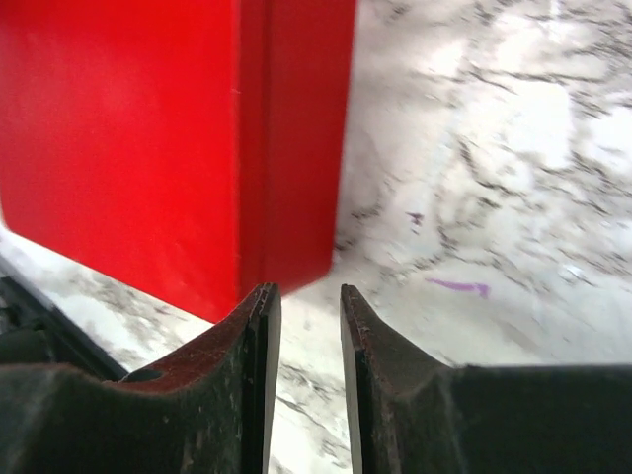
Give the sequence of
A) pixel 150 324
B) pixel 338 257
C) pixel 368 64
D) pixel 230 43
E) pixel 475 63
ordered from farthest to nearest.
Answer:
pixel 150 324
pixel 338 257
pixel 368 64
pixel 475 63
pixel 230 43

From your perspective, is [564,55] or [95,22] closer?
[564,55]

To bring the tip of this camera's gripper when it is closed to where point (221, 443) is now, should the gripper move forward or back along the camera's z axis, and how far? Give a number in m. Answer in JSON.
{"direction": "back", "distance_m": 0.079}

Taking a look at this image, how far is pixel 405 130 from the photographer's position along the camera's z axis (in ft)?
0.589

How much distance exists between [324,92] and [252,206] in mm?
60

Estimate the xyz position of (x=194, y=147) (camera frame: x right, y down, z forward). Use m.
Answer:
(-0.043, -0.031, 0.151)

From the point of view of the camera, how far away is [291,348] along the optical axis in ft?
0.782

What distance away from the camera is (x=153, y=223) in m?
0.172

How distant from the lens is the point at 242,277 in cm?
15.5

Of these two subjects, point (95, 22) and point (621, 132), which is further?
point (95, 22)

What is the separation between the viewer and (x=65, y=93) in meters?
0.193

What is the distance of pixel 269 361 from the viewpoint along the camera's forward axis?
0.392ft

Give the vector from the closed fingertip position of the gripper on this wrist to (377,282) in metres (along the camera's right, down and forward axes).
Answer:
(0.031, 0.002, 0.051)

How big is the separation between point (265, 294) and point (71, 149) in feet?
0.436

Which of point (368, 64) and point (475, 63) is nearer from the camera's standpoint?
point (475, 63)

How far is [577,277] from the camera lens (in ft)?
0.502

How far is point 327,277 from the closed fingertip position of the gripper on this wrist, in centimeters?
6.7

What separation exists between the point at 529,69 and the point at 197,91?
0.117 m

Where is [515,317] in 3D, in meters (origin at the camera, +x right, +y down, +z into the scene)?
(0.079, 0.032, 0.168)

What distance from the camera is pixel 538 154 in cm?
15.3

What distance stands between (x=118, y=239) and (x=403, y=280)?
12.8 centimetres

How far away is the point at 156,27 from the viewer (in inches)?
5.97

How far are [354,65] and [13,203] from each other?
0.679 ft

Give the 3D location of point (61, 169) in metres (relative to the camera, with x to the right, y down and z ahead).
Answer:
(-0.122, -0.033, 0.207)

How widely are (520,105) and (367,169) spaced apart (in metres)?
0.067

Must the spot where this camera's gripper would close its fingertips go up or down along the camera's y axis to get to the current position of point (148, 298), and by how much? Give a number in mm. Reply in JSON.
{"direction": "down", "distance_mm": 24}

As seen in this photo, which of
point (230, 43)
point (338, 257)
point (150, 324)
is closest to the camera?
point (230, 43)
